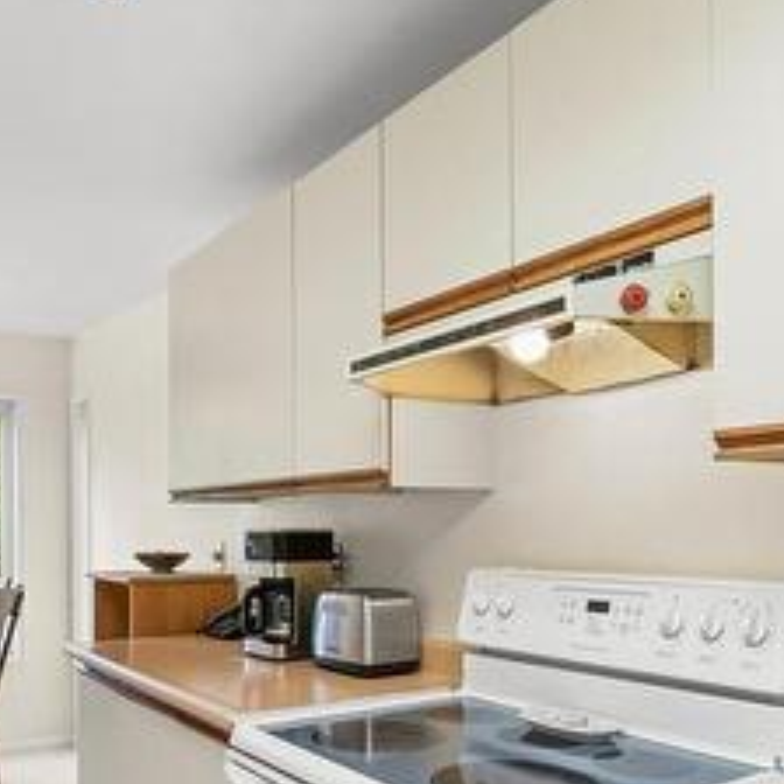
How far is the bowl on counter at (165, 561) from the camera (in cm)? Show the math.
Endpoints: (133, 556), (189, 556)
Real size ≈ 20.6 cm
Apparent size = 189 - 133 = 56 px
Focal length ≈ 860 px
Depth = focal length × real size / apparent size = 860 × 20.6 / 56 = 316.4 cm
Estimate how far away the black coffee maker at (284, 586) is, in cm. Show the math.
Endpoints: (291, 528), (291, 659)
Real size ≈ 37.5 cm
Apparent size = 659 - 528 = 131 px
Depth = focal length × real size / apparent size = 860 × 37.5 / 131 = 246.2 cm
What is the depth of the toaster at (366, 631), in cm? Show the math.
Endpoints: (311, 631), (422, 631)
Real size ≈ 26.9 cm
Apparent size = 422 - 311 = 111 px
Depth = focal length × real size / apparent size = 860 × 26.9 / 111 = 208.4 cm
